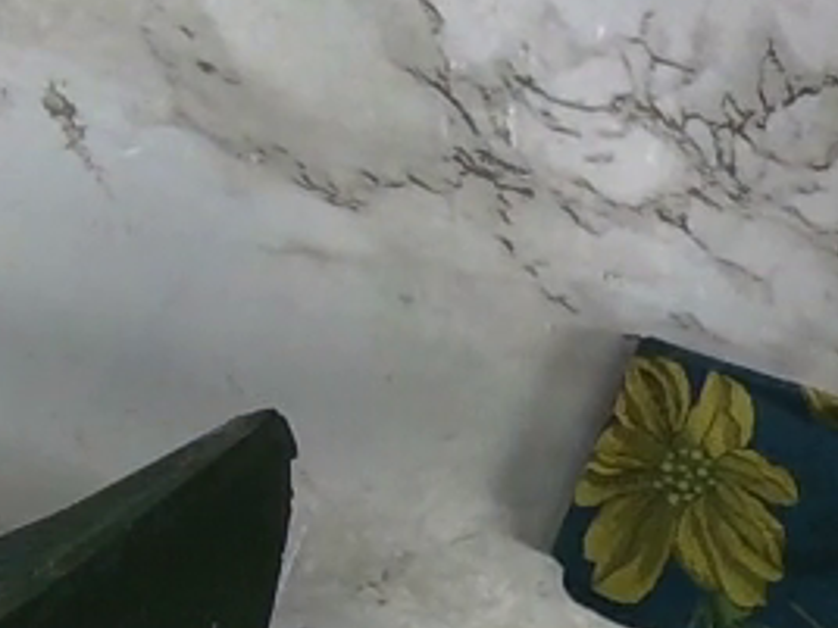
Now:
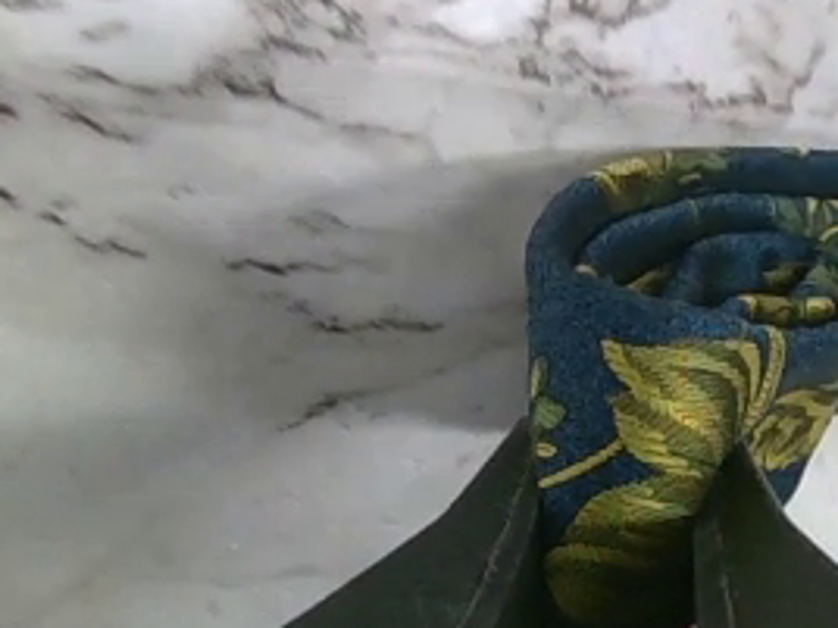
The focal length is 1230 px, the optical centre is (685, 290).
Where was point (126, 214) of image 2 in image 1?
[574, 280]
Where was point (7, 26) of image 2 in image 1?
[546, 141]
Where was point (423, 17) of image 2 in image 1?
[787, 199]
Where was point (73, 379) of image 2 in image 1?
[509, 385]
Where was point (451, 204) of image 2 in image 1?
[772, 335]
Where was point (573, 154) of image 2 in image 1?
out of view
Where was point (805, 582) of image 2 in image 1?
on the gripper
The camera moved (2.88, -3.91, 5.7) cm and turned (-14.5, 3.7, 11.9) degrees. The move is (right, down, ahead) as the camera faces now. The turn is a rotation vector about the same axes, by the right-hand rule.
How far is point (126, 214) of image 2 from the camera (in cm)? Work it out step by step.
Match in image 1: (574, 280)
Lens distortion: small
Corrected for the turn = (574, 280) rotated by (14.5, -3.7, -11.9) degrees = (456, -5)
Shift in x = 456 - 126 = 330 px
Pixels from centre = 456 - 685 = -229 px
Depth = (focal length * move right - pixels from centre * move ahead) / shift = (1230 * 2.88 - (-229) * 5.7) / 330 = (3542.4 - (-1305.3)) / 330 = 4847.7 / 330 = 14.7 cm
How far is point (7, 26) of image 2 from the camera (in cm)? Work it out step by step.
Match in image 1: (546, 141)
Lens distortion: small
Corrected for the turn = (546, 141) rotated by (14.5, -3.7, -11.9) degrees = (390, -149)
Shift in x = 390 - 7 = 383 px
Pixels from centre = 390 - 685 = -295 px
Depth = (focal length * move right - pixels from centre * move ahead) / shift = (1230 * 2.88 - (-295) * 5.7) / 383 = (3542.4 - (-1681.5)) / 383 = 5223.9 / 383 = 13.6 cm
